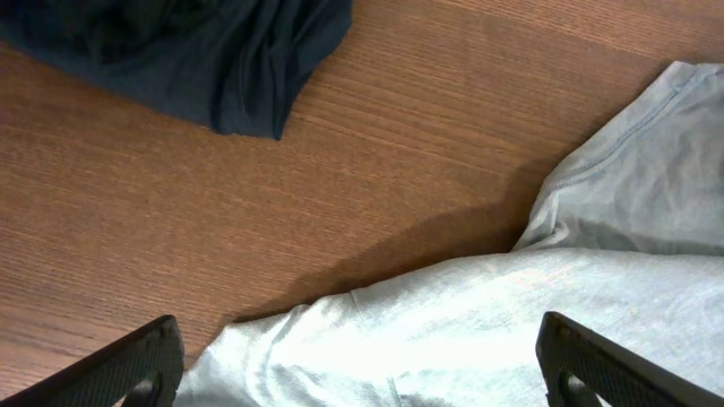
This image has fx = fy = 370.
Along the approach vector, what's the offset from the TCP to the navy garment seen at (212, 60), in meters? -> ~0.138 meters
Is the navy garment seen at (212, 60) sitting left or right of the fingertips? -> left
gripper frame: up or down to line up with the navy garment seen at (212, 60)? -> up
